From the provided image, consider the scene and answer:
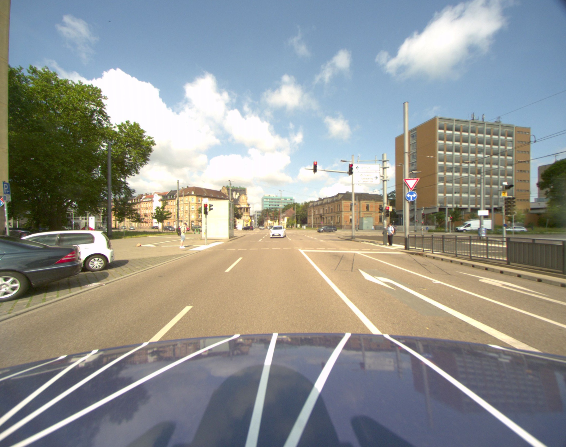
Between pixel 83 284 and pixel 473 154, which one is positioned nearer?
pixel 83 284

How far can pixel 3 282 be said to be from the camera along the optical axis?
4180mm

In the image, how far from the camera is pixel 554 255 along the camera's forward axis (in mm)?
6404

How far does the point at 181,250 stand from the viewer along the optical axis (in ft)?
46.7

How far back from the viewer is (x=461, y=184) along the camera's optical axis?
247ft

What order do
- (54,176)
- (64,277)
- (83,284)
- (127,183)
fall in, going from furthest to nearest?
(127,183)
(54,176)
(83,284)
(64,277)

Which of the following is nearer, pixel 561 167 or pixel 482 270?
pixel 482 270

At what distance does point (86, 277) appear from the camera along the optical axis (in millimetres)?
6935

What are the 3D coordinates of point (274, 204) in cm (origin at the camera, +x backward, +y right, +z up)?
(-4030, -175, 357)

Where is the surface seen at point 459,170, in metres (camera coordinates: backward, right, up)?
(-74.63, 58.87, 17.55)

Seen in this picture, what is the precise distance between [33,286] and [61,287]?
1757mm

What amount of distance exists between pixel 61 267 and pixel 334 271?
24.7 feet

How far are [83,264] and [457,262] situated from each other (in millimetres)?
14402

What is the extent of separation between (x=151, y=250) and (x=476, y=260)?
18220 millimetres

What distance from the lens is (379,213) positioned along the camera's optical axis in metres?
81.0

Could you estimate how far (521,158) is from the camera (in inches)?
3254

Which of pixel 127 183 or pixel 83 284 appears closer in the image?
pixel 83 284

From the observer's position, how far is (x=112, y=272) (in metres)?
7.93

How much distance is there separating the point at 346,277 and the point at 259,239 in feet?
56.7

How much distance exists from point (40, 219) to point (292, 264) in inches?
2026

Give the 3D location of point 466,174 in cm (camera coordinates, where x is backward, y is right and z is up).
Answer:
(-7569, 6210, 1656)

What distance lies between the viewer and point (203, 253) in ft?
42.6

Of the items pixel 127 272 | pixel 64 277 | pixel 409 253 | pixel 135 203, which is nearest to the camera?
pixel 64 277
